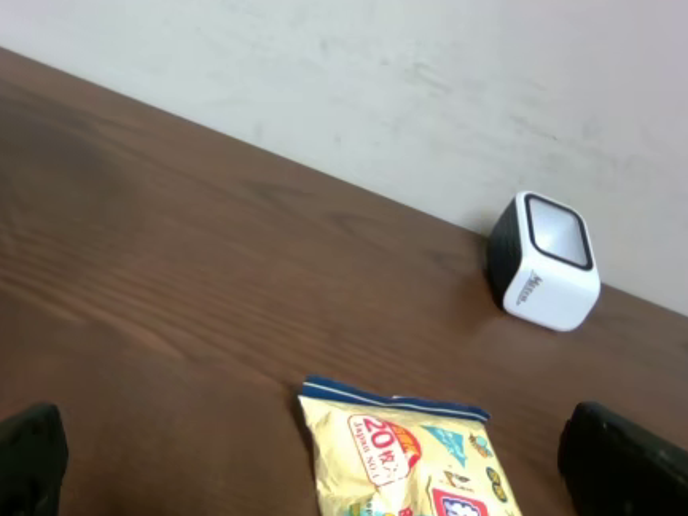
point (13, 169) vs point (402, 472), which is further away
Tell me briefly.
Point (13, 169) is deeper.
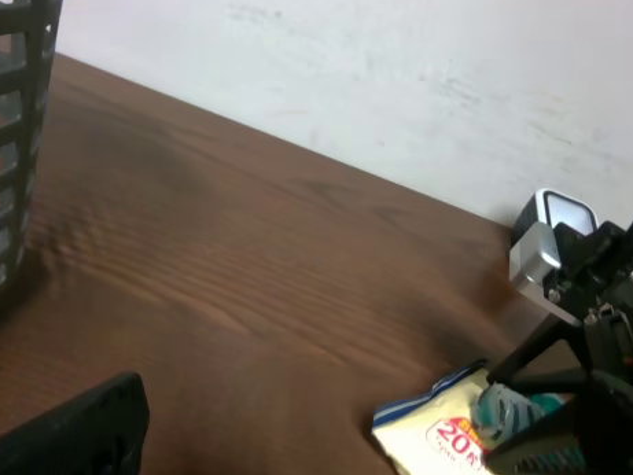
point (212, 369) vs point (283, 301), which is further away
Tell me briefly.
Point (283, 301) is deeper.
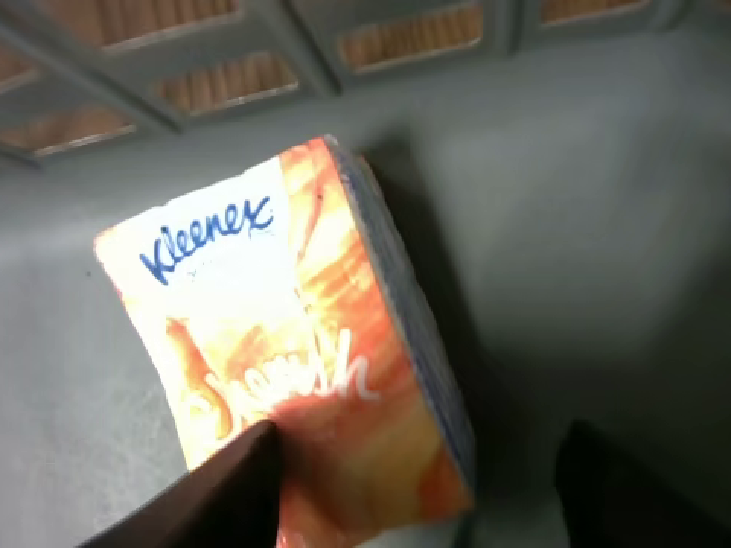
point (245, 437) vs point (26, 197), which is further away
Tell me briefly.
Point (26, 197) is deeper.
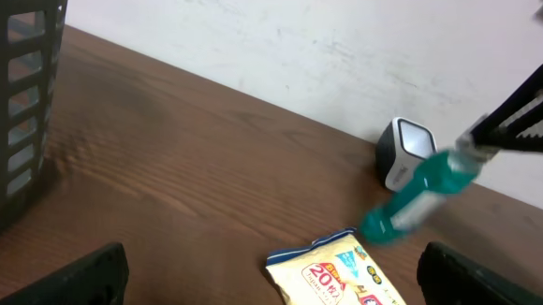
point (357, 29) vs point (260, 287), which is further away
Tell me briefly.
Point (357, 29) is deeper.
